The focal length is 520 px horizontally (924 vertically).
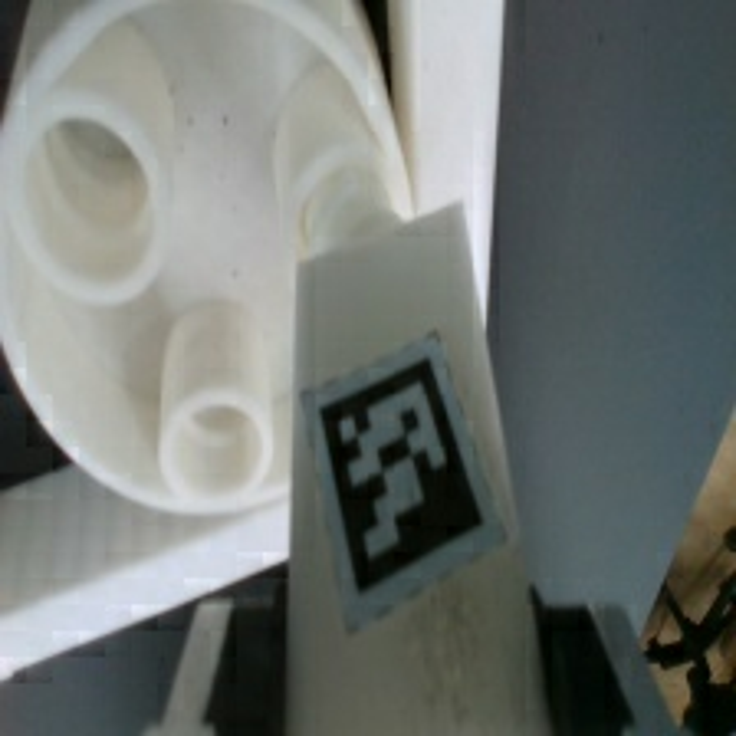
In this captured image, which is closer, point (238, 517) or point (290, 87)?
point (290, 87)

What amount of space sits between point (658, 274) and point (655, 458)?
0.290 ft

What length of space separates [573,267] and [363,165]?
0.112m

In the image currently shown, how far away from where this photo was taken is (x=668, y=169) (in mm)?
186

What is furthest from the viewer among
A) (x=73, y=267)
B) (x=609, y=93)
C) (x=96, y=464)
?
(x=609, y=93)

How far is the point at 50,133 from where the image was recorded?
4.64 inches

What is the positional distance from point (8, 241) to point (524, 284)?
0.523 feet

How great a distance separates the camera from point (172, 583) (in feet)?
0.578

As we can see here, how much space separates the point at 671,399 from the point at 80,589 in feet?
0.842

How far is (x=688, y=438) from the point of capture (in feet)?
0.903

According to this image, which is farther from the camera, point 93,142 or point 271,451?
point 271,451

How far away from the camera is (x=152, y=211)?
0.122 m

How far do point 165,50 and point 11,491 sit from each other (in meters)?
0.120

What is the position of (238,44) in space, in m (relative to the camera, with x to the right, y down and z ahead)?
(-0.032, -0.043, 0.125)

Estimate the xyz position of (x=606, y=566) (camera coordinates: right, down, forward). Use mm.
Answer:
(144, 71, 322)

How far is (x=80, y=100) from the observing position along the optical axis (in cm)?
10.3

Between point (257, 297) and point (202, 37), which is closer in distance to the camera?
point (202, 37)

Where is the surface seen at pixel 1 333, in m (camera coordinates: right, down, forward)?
(-0.085, -0.004, 0.119)

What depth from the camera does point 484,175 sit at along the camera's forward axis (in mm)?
131

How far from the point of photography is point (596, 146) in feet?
0.572

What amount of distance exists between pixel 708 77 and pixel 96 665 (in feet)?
0.940

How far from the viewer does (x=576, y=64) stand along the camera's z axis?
159 mm

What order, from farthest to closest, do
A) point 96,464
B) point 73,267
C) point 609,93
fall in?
point 609,93 → point 96,464 → point 73,267
